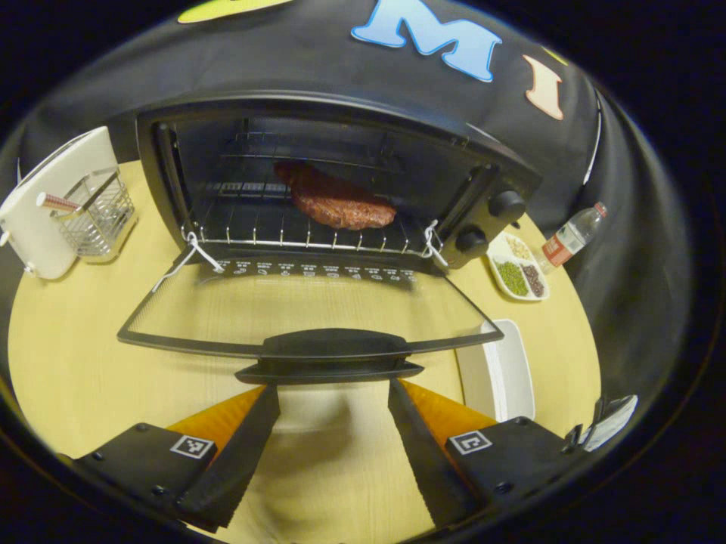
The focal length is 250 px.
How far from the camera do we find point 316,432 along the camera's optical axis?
15.4cm

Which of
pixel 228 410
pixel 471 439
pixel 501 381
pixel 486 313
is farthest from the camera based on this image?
pixel 486 313

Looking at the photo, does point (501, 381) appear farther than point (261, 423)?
Yes

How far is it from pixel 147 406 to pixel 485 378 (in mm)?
313

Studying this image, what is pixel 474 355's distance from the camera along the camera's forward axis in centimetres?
21.2

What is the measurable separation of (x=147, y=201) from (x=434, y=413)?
45.1cm

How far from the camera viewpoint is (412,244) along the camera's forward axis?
0.25 m

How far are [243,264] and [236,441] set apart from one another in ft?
0.63

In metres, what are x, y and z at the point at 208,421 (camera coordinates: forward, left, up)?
(0.074, 0.068, -0.080)

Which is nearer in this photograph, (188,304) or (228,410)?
(228,410)

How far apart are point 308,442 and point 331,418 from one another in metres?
0.03

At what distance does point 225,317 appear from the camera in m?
0.19

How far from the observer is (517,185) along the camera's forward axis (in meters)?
0.19

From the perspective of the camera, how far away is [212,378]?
0.15 meters

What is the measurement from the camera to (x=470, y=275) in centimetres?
32.4

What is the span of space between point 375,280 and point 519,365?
8.14 inches

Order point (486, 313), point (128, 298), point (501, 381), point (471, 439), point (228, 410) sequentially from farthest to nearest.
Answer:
point (486, 313) > point (501, 381) > point (128, 298) > point (228, 410) > point (471, 439)

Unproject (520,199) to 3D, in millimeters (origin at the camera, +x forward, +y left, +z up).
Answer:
(190, -158, 80)

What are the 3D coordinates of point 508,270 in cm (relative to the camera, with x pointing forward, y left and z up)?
(34.3, -23.9, 0.3)

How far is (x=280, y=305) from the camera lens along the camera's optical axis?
0.21m

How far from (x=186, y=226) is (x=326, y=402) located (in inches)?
8.75

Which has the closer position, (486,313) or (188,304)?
(188,304)

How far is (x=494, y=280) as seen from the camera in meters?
0.34
